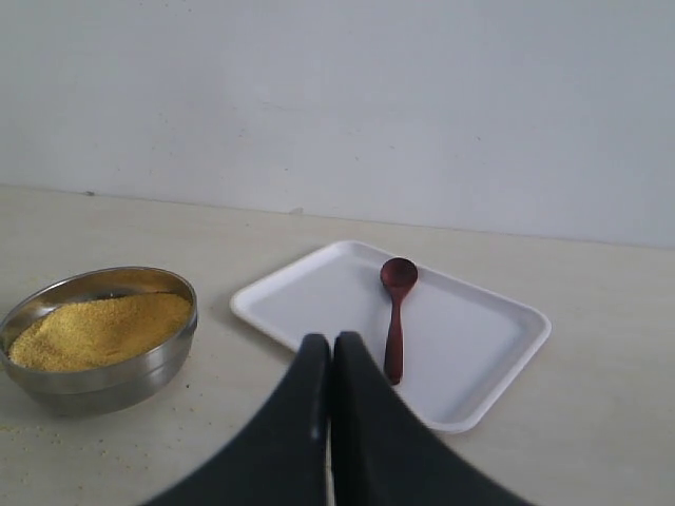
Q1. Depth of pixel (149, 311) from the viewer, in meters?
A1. approximately 0.444 m

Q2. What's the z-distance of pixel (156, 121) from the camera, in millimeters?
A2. approximately 725 mm

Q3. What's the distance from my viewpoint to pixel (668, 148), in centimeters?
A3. approximately 57.8 cm

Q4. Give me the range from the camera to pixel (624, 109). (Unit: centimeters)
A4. approximately 57.1 cm

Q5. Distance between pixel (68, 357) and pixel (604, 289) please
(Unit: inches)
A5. approximately 20.1 in

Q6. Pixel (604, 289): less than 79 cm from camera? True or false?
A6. true

